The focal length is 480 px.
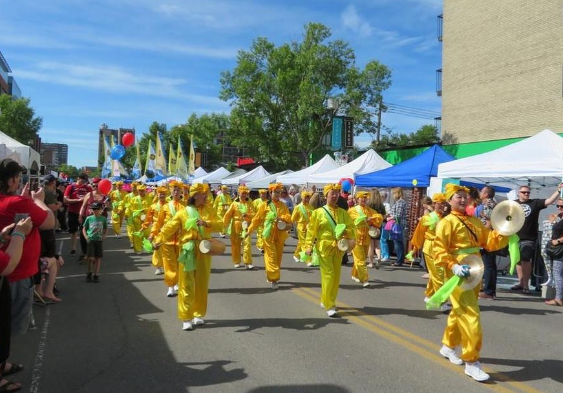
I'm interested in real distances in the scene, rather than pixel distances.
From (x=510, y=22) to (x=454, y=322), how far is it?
831 inches

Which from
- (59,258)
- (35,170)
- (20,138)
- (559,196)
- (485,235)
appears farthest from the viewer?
(20,138)

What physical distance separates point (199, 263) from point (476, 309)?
3503 millimetres

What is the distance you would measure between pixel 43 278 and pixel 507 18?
2214cm

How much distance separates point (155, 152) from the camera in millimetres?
37011

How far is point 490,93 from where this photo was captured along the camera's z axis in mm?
22897

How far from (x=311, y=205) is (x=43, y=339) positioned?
22.6 ft

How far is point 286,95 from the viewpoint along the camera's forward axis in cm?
3305

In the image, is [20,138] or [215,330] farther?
[20,138]

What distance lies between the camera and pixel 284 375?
4721mm

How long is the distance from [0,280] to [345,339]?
3.82 m

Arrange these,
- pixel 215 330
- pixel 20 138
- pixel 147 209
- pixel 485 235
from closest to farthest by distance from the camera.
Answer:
1. pixel 485 235
2. pixel 215 330
3. pixel 147 209
4. pixel 20 138

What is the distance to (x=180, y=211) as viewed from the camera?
6.88 metres

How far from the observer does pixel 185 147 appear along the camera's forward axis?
7370cm

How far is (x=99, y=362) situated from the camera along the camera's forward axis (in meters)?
5.12

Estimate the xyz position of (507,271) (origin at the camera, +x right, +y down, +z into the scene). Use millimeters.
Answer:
(5638, 1860, 11852)

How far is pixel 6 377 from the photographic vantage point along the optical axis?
4.70m

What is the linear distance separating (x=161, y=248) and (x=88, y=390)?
4.11 m

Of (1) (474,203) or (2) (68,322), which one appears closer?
(2) (68,322)

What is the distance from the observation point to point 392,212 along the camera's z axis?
44.0 ft

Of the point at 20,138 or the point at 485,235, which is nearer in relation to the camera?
the point at 485,235

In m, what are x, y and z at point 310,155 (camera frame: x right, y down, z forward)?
(2.27, -3.19, 37.65)

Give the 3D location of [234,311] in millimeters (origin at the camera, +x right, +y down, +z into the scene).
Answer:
(-718, 1775, 7477)
